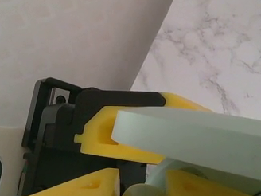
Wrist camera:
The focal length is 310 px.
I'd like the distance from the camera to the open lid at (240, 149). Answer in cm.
5.6 cm.
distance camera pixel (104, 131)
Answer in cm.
12.6 cm.
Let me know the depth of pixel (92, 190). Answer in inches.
3.1 in.
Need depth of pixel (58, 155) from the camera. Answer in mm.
144 mm.
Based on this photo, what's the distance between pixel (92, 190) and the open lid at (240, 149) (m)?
0.039 m.
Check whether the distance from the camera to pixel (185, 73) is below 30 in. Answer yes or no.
Yes.
